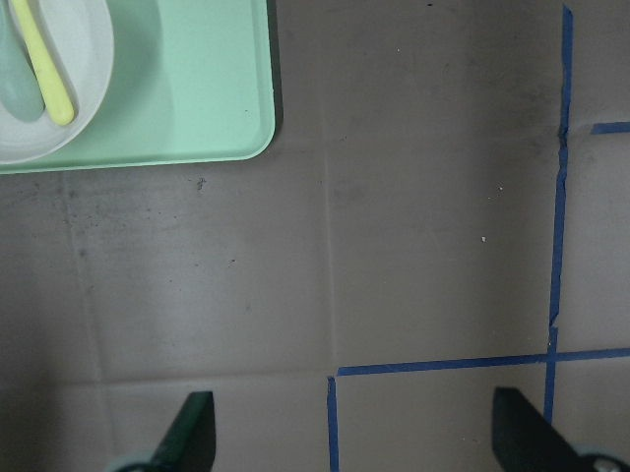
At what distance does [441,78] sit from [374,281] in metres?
0.206

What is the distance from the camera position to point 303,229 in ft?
1.480

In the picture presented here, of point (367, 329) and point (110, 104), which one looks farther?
point (367, 329)

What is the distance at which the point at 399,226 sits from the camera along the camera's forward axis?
0.454 metres

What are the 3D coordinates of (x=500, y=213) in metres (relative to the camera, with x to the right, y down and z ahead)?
(0.183, -0.024, 0.454)

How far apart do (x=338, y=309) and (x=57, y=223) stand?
28.8 centimetres

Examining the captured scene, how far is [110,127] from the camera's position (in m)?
0.424

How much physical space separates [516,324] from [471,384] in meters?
0.081

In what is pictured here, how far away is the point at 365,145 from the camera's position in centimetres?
43.6

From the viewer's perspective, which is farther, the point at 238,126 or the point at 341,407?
the point at 341,407

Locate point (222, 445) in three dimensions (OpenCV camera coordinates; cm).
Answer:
(-10.2, 22.8, 49.9)

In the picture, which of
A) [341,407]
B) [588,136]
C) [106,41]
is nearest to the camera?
[106,41]

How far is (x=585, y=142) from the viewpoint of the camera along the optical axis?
1.447 feet

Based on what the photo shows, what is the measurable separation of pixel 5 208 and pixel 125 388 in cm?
21.6

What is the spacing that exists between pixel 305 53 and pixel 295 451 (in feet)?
1.359

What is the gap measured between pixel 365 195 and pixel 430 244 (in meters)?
0.083

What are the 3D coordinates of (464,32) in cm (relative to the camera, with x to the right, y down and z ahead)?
(13.5, -18.7, 41.7)

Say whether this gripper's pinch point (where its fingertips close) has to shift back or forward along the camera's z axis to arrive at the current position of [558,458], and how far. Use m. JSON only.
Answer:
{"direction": "back", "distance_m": 0.051}

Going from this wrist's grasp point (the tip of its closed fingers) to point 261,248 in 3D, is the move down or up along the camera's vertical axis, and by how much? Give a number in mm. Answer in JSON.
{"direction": "up", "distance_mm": 47}

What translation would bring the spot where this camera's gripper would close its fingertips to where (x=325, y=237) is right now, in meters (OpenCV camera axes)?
(-0.003, -0.058, 0.293)

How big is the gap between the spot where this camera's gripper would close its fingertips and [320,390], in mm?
345

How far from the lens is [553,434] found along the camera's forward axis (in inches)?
4.53

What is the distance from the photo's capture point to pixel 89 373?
1.562ft

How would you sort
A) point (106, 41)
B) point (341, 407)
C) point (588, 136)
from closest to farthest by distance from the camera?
1. point (106, 41)
2. point (588, 136)
3. point (341, 407)

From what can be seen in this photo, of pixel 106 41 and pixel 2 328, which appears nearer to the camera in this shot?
pixel 106 41

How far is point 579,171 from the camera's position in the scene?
1.466 feet

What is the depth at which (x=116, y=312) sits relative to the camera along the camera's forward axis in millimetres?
463
